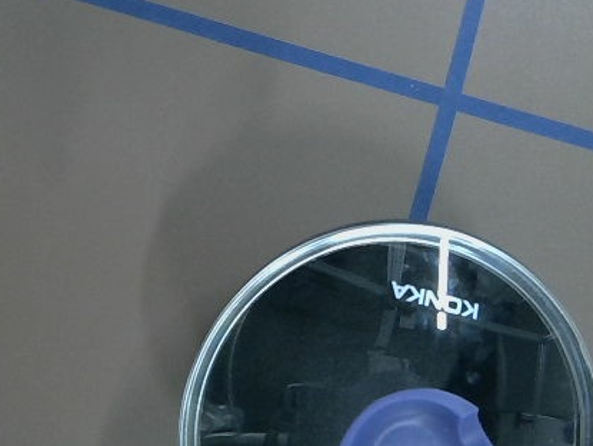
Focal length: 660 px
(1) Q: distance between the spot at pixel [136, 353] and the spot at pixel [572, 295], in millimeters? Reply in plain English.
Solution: distance from the spot at pixel [136, 353] to the spot at pixel [572, 295] is roughly 239 mm
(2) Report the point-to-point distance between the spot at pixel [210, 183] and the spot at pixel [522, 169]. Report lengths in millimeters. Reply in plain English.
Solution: Going straight from the spot at pixel [210, 183] to the spot at pixel [522, 169] covers 170 mm.
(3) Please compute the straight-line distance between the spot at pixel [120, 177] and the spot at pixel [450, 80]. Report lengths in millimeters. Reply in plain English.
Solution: The distance from the spot at pixel [120, 177] to the spot at pixel [450, 80] is 185 mm.
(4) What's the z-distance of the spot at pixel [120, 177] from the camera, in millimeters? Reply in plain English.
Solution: The spot at pixel [120, 177] appears at a camera distance of 353 mm.
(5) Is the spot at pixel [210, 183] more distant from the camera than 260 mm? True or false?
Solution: True.
